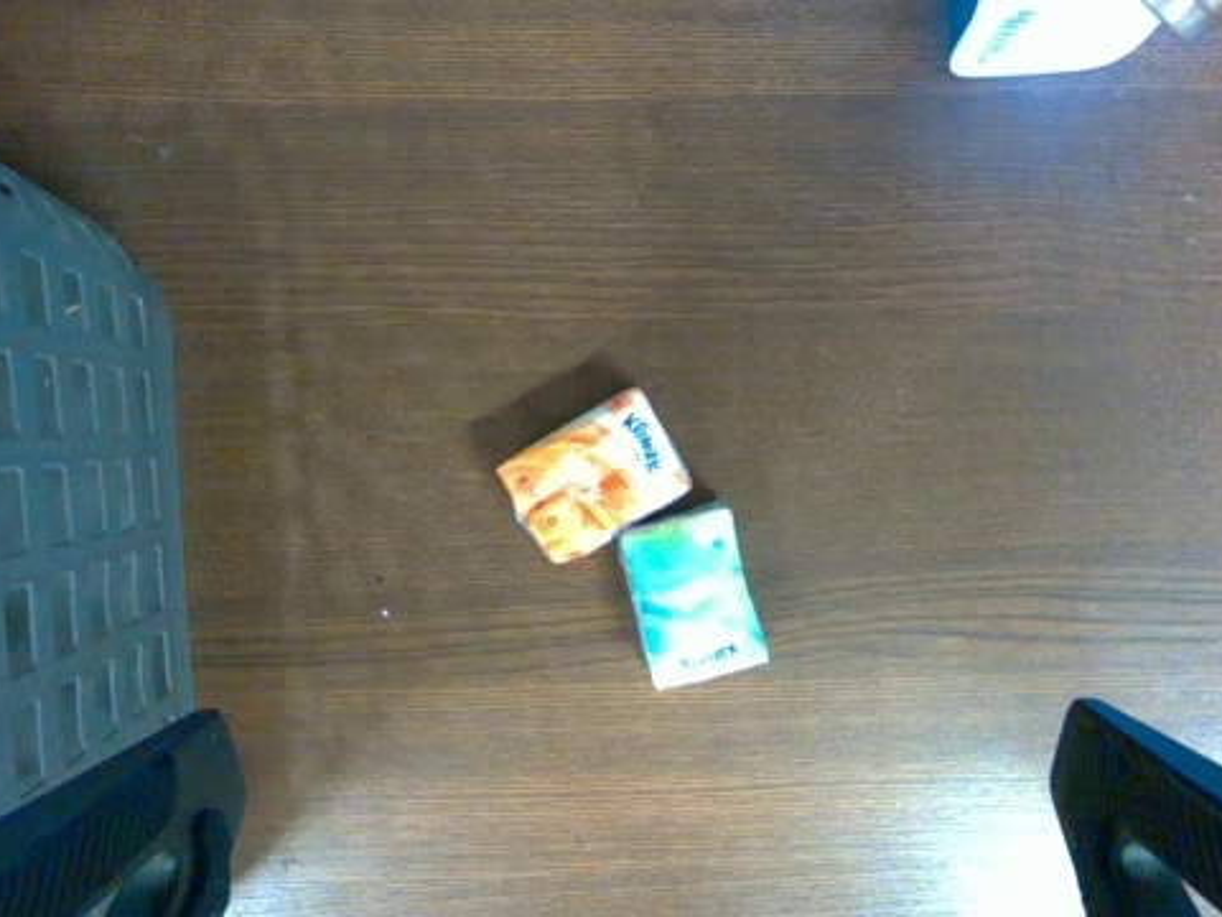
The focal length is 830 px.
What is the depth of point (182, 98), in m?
0.386
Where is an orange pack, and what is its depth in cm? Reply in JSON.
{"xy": [596, 475], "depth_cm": 37.4}
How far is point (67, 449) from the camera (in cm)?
29.4
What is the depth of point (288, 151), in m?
0.388
